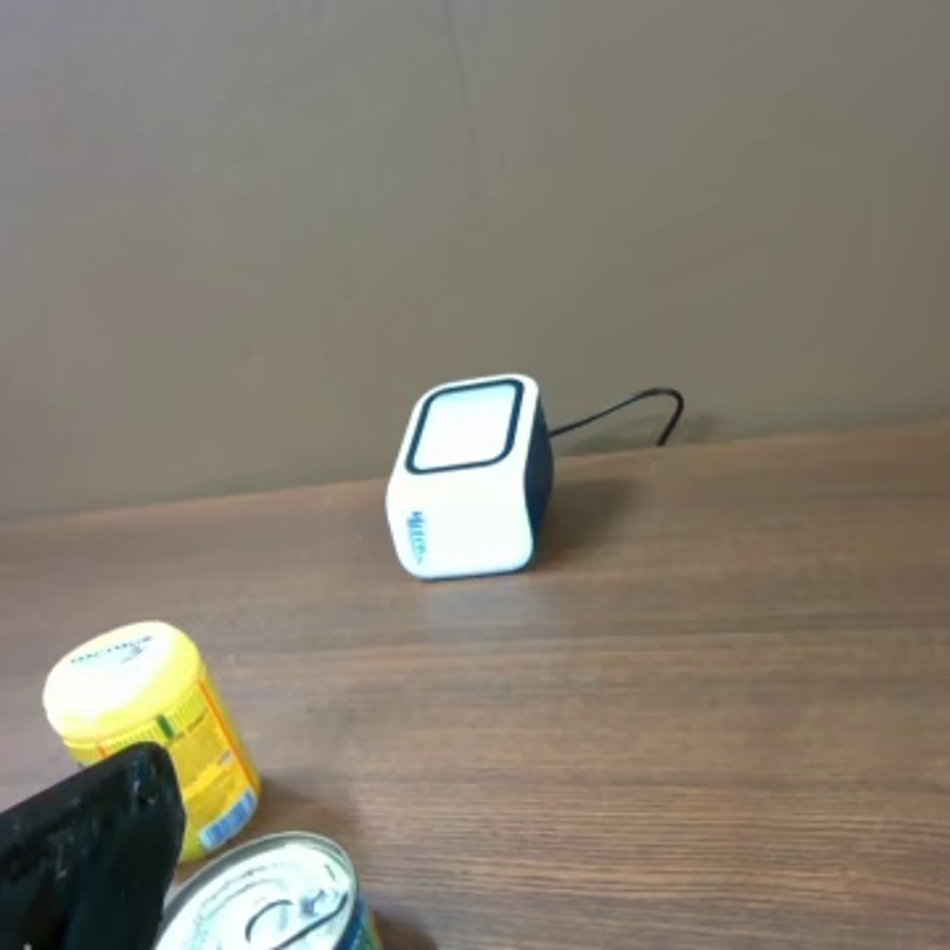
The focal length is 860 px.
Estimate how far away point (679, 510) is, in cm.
55.5
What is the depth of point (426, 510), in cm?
51.7
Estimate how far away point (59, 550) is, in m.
0.729
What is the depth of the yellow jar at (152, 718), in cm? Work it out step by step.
Real size: about 9.9 cm
Endpoints: (82, 648), (250, 816)
Size in the image = sqrt((250 - 82)^2 + (816 - 648)^2) = 238 px
Depth = focal length * real size / size in the image = 860 * 9.9 / 238 = 35.8 cm
